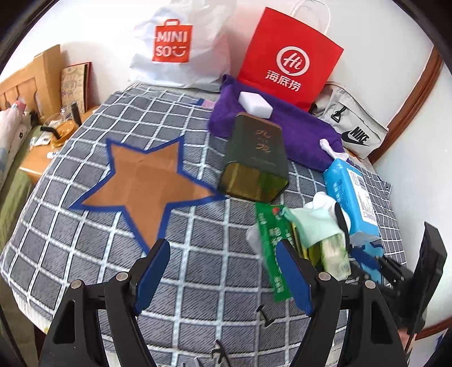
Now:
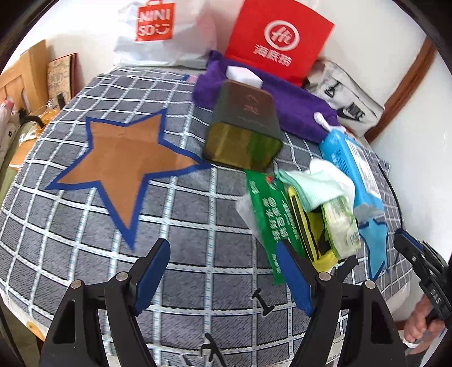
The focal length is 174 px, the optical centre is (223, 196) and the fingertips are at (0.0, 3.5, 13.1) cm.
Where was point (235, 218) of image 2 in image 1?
[245, 245]
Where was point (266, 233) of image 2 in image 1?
[270, 260]
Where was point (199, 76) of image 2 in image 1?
[213, 105]
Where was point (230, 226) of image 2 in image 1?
[241, 252]
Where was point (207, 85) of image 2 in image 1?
[221, 115]
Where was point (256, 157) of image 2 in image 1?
[265, 190]
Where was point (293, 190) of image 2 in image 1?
[296, 225]
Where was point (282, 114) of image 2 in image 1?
[290, 143]
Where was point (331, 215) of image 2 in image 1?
[327, 250]
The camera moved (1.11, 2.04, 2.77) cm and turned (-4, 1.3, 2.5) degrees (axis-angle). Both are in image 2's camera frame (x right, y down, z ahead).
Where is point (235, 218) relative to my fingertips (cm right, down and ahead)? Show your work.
Match in image 1: (245, 245)
Lens distortion: too large to triangulate
Depth by eye: about 17.5 cm
Right of the camera = (x - centre x) * depth / focal length = (235 - 223) * 17.5 / 174 = 1.2 cm
Down from the camera = (y - centre y) * depth / focal length = (218 - 196) * 17.5 / 174 = 2.2 cm
From the fingertips = (right, down, depth) - fingertips = (1.2, 2.2, 17.5) - (0.0, 3.5, 13.1) = (1.2, -1.3, 4.4) cm
Between the fingers? no
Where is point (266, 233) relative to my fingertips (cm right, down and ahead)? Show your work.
Match in image 1: (270, 260)
Lens distortion: too large to triangulate
Depth by eye: about 16.6 cm
Right of the camera: about 4.3 cm
Down from the camera: about 3.7 cm
From the fingertips = (right, down, depth) - fingertips = (4.3, 3.7, 16.6) - (0.0, 3.5, 13.1) = (4.3, 0.2, 3.5) cm
Between the fingers? no
